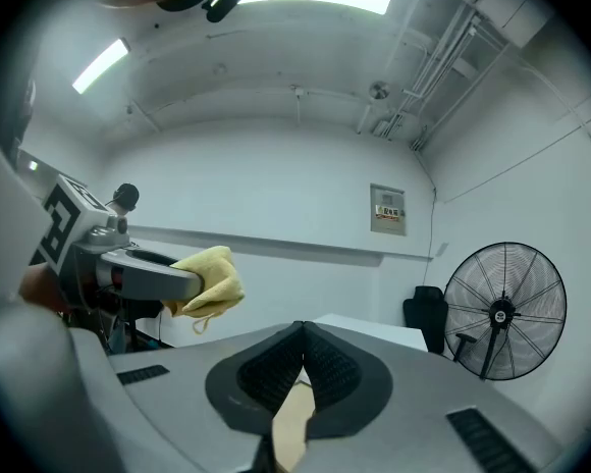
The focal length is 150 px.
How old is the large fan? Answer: I can't tell how old the fan is from a photo.
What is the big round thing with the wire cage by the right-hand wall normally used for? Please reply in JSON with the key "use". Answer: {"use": "blowing air around to cool or ventilate a room"}
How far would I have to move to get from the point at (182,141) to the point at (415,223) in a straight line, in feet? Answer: About 10.3 ft.
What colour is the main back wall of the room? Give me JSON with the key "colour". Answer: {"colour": "white"}
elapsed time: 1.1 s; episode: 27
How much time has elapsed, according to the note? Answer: The elapsed time is 1.1 s.
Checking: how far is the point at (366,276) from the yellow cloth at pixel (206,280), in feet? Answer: About 5.3 ft.
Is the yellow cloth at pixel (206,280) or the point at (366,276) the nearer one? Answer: The yellow cloth at pixel (206,280).
